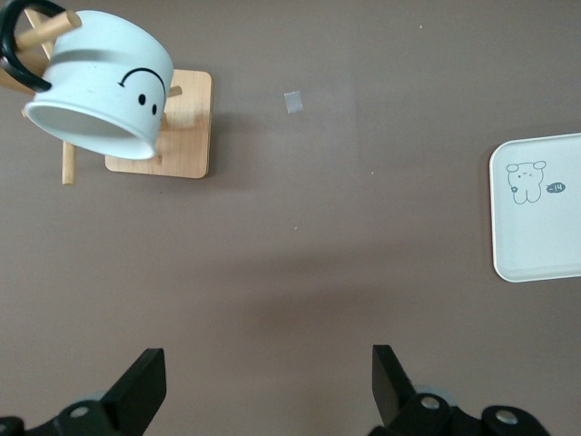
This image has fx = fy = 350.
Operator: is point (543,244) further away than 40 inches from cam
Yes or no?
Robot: no
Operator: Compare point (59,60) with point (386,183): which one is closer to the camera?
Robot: point (59,60)
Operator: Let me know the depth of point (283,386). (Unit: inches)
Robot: 23.1
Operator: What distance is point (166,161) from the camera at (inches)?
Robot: 21.3
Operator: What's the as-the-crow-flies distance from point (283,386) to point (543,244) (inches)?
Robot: 18.5
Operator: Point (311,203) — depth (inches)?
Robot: 21.6
